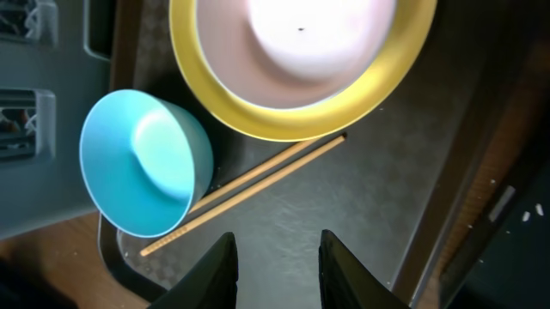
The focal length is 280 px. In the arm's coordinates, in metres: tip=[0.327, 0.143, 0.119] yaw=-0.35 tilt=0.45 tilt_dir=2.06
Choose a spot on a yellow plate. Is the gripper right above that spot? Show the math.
Yellow plate: at (308, 123)
Going straight down, the gripper lands at: (329, 178)
Gap right in the image ≈ -0.015 m
Gap up in the image ≈ 0.041 m
Image right, in the arm's axes = (cos(yaw), sin(yaw)) = (cos(-0.35), sin(-0.35)) = (0.939, -0.343)
Image up, in the arm's axes = (-sin(yaw), cos(yaw)) = (0.343, 0.939)
Move = gap right × image right + gap up × image up = -0.015 × (0.939, -0.343) + 0.041 × (0.343, 0.939) = (0.000, 0.044) m
New position = tip + move = (0.327, 0.143) + (0.000, 0.044) = (0.327, 0.187) m
Distance to move = √(0.000² + 0.044²) = 0.044 m
Lined up (within 0.02 m)? 0.044 ≥ 0.02, so no
